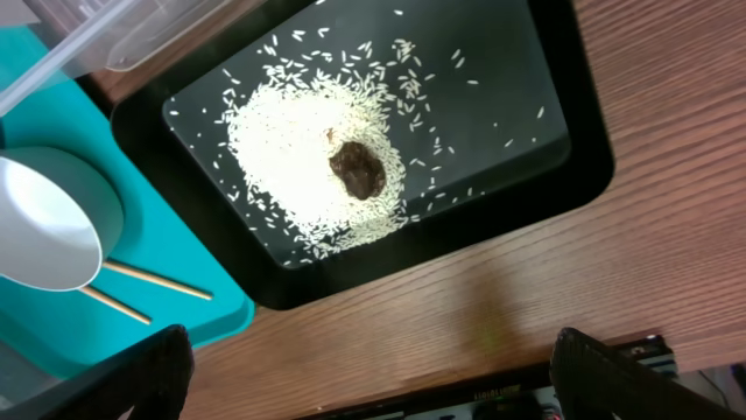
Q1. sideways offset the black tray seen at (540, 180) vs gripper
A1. right 117 mm

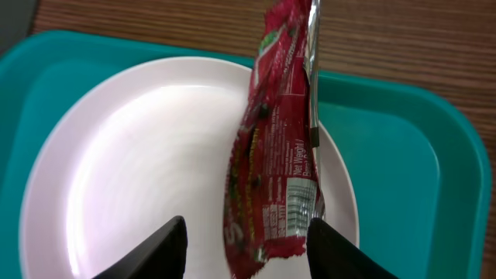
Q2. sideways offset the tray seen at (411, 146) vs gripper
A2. right 97 mm

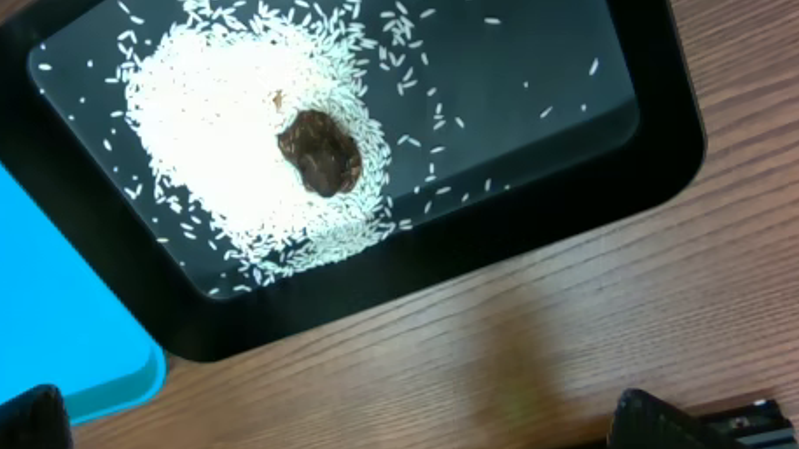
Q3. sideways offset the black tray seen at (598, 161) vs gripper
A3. right 120 mm

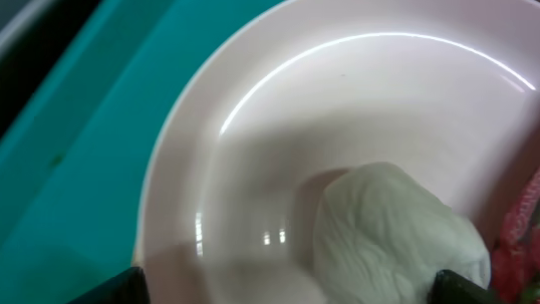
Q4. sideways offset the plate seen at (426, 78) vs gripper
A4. right 55 mm

